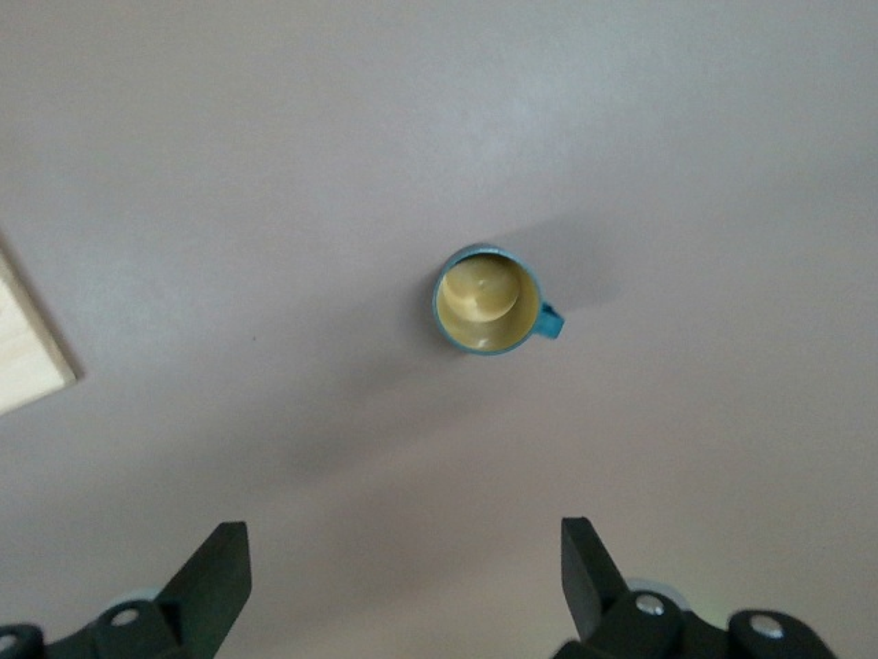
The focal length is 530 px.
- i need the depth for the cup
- ~50.2 centimetres
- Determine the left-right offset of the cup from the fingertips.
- right 5.8 centimetres
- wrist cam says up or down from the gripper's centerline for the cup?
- up
